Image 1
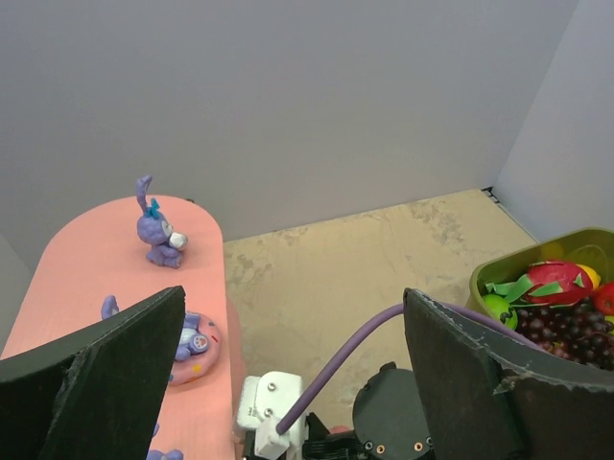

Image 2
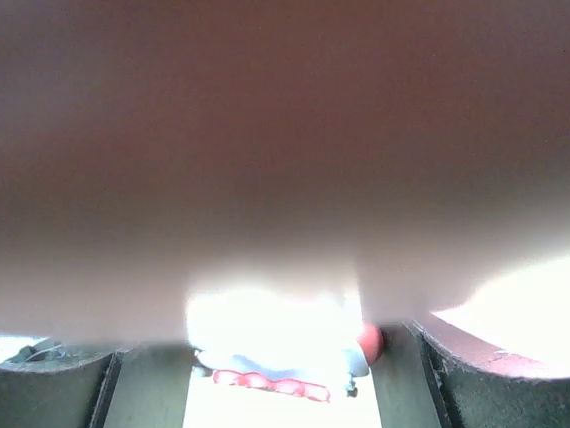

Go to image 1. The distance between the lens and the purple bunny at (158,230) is 34.7 centimetres.
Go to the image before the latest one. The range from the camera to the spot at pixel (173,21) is 55.8 centimetres.
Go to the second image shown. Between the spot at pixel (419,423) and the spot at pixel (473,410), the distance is 1.7 centimetres.
